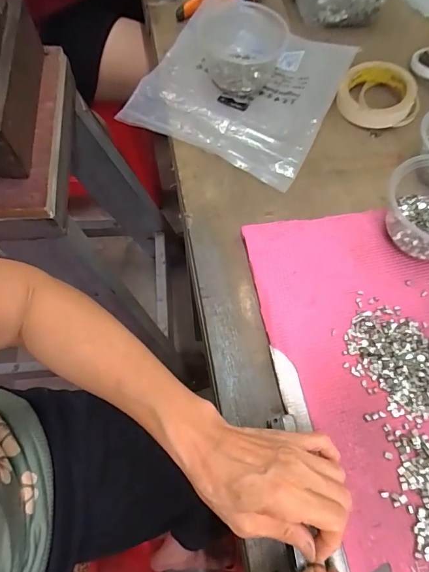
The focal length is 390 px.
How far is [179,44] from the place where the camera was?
21.99 inches

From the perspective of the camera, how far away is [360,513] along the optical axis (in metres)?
0.31

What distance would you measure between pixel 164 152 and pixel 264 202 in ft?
2.94

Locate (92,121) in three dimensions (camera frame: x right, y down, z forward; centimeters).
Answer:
(-21.2, -28.8, 72.2)

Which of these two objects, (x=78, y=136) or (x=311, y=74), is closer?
(x=311, y=74)

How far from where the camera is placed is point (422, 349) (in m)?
0.37

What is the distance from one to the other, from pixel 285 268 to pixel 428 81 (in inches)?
14.53

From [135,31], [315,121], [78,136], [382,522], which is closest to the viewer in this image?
[382,522]

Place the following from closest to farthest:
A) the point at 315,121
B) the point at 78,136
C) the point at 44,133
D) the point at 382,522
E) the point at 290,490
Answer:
the point at 290,490
the point at 382,522
the point at 315,121
the point at 44,133
the point at 78,136

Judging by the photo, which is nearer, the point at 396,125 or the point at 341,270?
the point at 341,270

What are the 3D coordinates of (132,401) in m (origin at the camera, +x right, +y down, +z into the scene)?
(-0.065, 0.093, 0.309)

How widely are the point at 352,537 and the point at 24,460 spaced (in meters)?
0.33

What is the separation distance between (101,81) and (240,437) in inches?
31.36

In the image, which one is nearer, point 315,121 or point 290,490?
point 290,490

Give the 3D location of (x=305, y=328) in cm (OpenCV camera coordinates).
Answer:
(9.2, 4.3, 38.4)

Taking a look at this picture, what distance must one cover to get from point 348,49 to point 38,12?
59.1 cm

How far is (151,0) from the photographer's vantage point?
0.61 meters

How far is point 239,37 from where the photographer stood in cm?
55.5

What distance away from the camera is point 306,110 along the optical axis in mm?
512

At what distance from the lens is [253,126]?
1.674 ft

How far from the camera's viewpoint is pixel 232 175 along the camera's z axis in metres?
0.48

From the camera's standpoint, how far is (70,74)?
26.04 inches

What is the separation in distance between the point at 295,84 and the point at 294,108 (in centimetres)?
4.1
